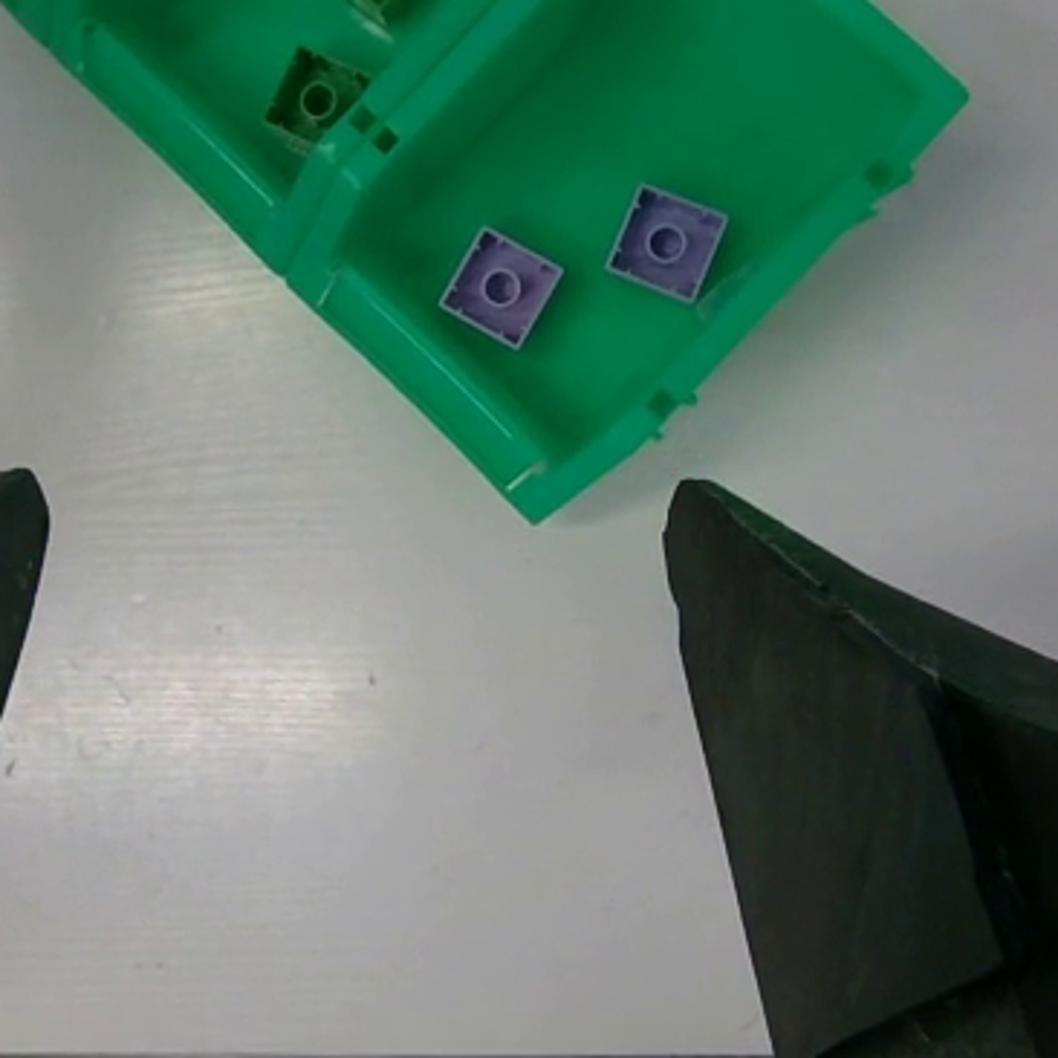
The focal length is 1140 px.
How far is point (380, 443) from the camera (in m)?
0.417
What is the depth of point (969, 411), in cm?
38.6
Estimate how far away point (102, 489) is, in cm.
43.2
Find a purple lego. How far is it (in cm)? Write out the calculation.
Location: (504, 281)
Edge pixels: (479, 328), (525, 245)
Apparent size = sqrt((525 - 479)^2 + (328 - 245)^2) = 95 px
Physical size ≈ 3.3 cm
Depth = focal length * physical size / apparent size = 1140 * 3.3 / 95 = 39.6 cm
